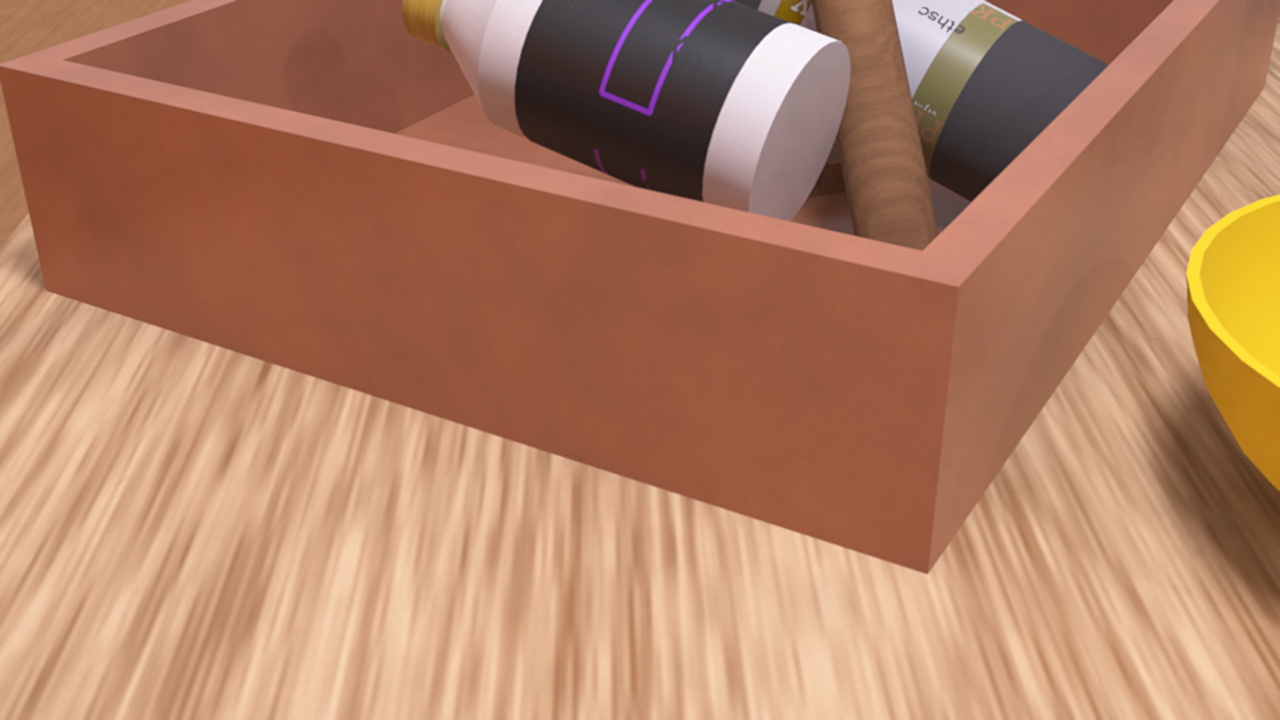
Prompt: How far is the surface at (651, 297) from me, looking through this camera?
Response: About 36.3 centimeters.

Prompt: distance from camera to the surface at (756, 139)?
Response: About 41.5 centimeters.

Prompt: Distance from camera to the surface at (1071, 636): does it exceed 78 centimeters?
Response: No.

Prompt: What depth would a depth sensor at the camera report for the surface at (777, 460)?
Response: About 36.4 centimeters.

